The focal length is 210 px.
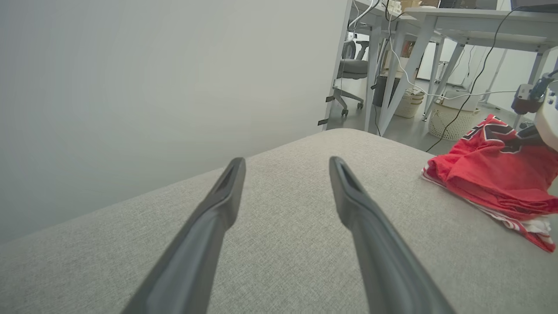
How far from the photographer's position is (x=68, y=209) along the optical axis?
407 mm

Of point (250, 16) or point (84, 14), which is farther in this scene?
point (250, 16)

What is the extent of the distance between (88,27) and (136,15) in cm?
7.8

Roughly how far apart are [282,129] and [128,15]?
491 mm

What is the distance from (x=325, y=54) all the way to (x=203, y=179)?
61.7 cm

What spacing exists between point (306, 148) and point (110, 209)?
349 millimetres

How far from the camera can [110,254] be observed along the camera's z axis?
0.200 meters

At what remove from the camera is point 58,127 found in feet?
1.161

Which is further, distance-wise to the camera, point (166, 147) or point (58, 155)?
point (166, 147)

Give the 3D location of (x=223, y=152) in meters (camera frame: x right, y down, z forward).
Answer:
(-0.153, 0.010, 0.599)

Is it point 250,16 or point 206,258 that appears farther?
point 250,16

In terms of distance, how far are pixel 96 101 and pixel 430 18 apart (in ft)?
4.428

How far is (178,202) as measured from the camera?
0.278 meters

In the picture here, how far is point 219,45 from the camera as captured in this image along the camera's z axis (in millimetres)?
482

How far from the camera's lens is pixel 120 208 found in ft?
0.895

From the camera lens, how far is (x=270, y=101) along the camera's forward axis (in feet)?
2.125

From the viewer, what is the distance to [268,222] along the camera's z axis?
25.1 centimetres

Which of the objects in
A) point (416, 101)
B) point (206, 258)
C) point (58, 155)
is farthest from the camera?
point (416, 101)

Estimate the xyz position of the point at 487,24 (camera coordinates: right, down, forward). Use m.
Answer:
(0.862, -0.517, 0.831)

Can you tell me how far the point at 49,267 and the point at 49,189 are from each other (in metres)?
0.295

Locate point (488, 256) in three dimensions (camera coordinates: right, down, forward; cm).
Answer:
(25.0, 12.7, 23.9)

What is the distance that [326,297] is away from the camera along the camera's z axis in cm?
17.8

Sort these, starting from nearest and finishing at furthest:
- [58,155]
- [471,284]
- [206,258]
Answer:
[206,258] < [471,284] < [58,155]
